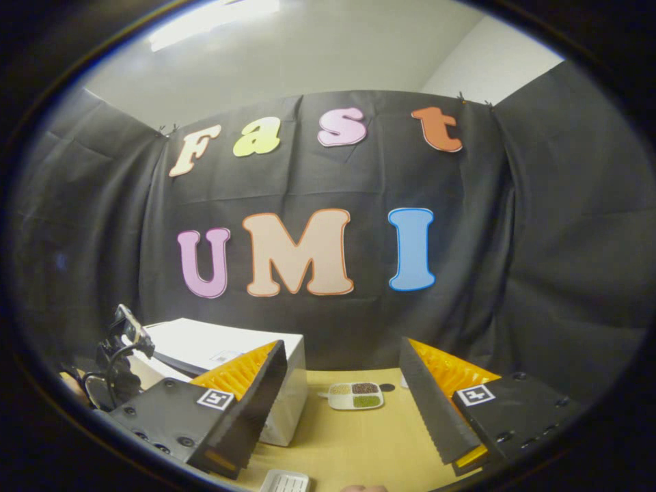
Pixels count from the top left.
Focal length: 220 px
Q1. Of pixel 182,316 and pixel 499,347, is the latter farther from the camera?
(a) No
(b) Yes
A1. a

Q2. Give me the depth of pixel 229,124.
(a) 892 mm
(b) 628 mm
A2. a

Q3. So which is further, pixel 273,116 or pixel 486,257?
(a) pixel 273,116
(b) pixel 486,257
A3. a

